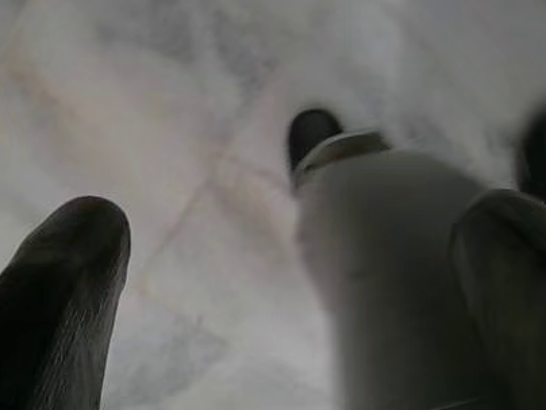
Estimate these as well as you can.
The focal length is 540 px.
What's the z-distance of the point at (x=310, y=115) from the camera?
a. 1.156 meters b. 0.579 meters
b. 0.579 meters
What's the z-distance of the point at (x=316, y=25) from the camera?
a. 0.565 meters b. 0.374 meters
a. 0.565 meters
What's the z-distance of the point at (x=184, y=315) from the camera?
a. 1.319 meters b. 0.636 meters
b. 0.636 meters
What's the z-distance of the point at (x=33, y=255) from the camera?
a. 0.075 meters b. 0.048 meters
a. 0.075 meters
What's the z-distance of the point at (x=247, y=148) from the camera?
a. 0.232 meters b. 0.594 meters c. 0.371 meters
b. 0.594 meters
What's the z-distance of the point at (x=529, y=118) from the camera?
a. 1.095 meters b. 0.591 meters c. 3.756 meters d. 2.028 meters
b. 0.591 meters
